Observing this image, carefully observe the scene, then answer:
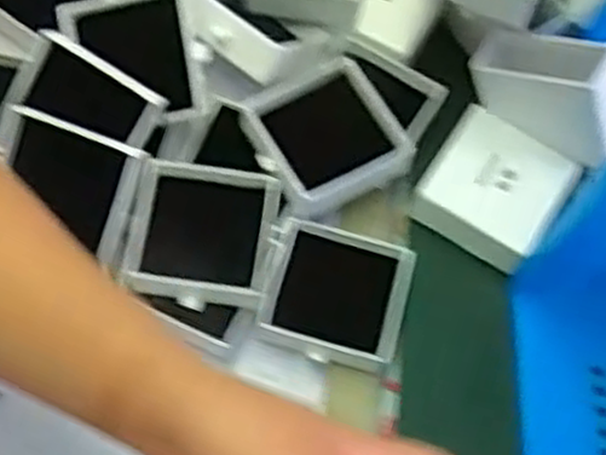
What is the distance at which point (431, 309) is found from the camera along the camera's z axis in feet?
2.324

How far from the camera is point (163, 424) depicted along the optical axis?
0.338 metres

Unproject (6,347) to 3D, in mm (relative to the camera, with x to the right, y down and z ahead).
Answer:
(-132, 54, 377)

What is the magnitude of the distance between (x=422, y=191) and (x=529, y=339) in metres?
0.134

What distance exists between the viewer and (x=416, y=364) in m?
0.713

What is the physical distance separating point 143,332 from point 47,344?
44mm

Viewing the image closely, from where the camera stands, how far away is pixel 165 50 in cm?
64.3

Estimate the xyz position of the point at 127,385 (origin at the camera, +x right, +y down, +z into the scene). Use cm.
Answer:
(-7.1, 6.4, 34.2)

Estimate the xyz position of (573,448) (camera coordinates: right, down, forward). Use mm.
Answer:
(186, 154, 605)

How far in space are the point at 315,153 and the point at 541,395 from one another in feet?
0.773

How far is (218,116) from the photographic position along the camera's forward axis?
0.694 meters

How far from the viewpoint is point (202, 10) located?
0.660 meters

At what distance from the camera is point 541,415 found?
614 millimetres

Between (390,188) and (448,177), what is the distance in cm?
4.4

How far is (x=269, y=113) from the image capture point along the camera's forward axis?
2.167ft

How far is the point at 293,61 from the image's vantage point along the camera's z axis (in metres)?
0.662
